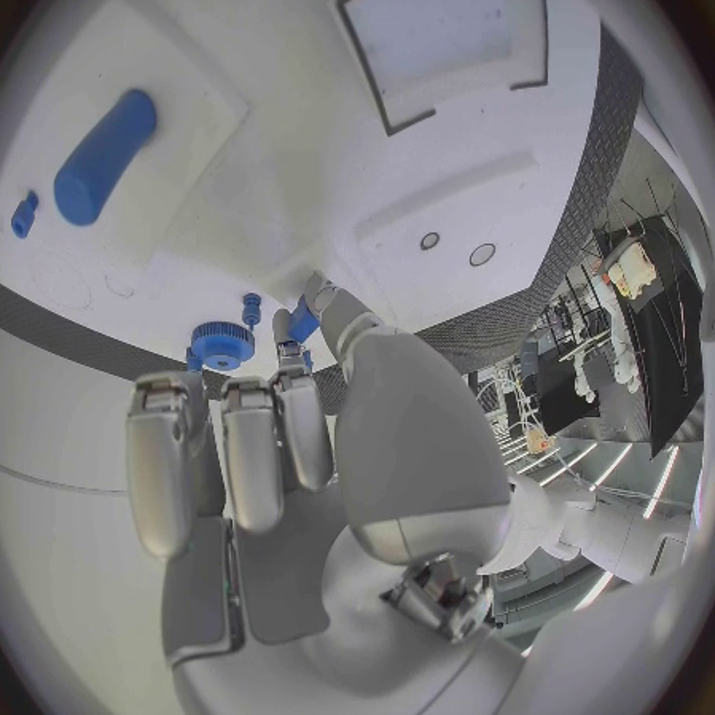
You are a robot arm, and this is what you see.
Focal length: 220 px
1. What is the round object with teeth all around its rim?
It is a blue gear.
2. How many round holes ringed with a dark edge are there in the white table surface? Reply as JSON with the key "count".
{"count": 2}
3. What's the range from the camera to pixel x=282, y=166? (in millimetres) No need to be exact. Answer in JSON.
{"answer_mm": 78}
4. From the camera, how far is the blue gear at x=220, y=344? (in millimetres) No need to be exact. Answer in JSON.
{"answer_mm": 169}
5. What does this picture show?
A grey and white robotic hand pinches a small blue piece at the edge of a white table that holds other blue parts, with a workshop-like room in the background.
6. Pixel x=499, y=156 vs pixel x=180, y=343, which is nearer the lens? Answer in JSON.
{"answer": "pixel x=499, y=156"}
